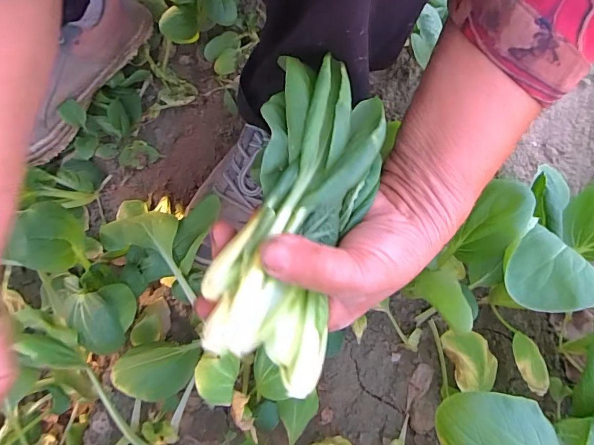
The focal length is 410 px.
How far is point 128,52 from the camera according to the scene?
0.465m

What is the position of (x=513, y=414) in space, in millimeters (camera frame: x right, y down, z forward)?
(119, 105, 224)

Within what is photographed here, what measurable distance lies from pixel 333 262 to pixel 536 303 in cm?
14.8

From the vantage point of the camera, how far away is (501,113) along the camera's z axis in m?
0.215

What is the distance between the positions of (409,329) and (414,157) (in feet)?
0.636

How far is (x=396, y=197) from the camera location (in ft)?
0.785

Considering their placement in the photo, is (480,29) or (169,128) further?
(169,128)

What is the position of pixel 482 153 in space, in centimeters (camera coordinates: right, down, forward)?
(10.0, -3.8, 22.2)

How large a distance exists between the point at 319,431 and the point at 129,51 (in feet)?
1.470

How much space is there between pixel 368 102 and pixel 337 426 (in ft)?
0.929

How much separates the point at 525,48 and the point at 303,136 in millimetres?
118

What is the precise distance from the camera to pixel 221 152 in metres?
0.442

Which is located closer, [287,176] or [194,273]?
[287,176]

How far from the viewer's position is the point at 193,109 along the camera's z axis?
455 mm

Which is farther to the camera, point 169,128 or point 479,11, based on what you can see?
point 169,128

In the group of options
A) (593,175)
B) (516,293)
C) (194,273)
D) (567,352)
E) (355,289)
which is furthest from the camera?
(593,175)

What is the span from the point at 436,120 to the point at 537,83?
0.167 ft

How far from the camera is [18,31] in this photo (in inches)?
7.96

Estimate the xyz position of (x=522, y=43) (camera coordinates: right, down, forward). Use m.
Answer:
(0.111, -0.089, 0.203)

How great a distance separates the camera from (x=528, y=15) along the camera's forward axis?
0.652 feet

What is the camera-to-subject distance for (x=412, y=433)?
0.346 m

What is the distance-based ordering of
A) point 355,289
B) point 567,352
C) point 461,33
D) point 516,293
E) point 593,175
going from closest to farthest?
point 355,289 → point 461,33 → point 516,293 → point 567,352 → point 593,175

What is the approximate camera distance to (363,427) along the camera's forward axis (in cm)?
35.5
